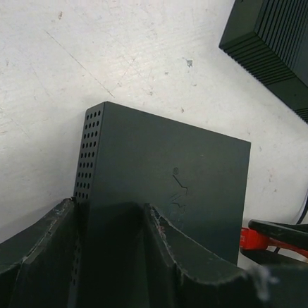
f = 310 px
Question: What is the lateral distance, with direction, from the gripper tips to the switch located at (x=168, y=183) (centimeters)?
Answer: 3.0cm to the right

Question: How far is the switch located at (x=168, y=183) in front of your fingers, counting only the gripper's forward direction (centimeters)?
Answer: roughly 1.5cm

